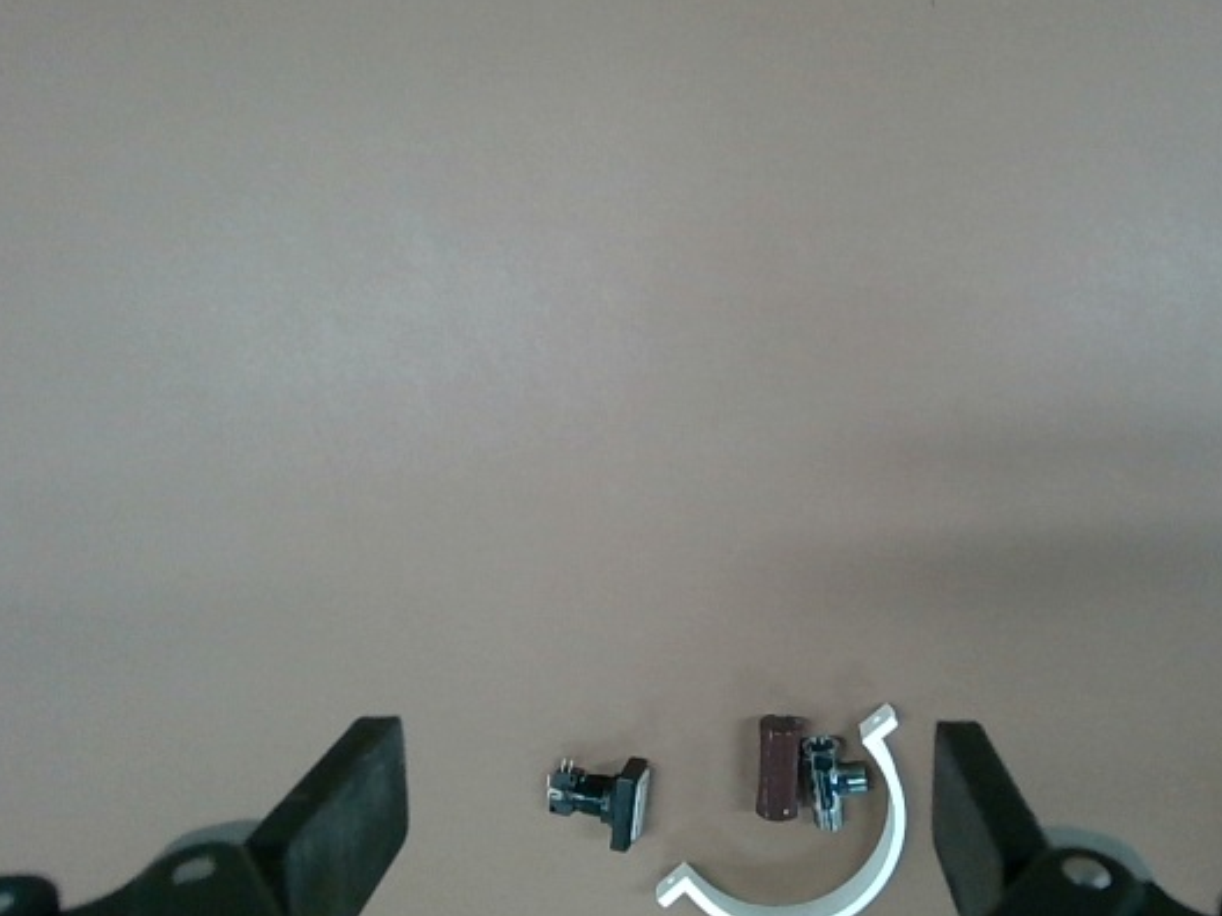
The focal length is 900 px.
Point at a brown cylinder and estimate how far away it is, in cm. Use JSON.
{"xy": [777, 803], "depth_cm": 57.8}
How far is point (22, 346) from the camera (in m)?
0.58
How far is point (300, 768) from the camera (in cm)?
60.0
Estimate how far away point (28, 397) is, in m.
0.58
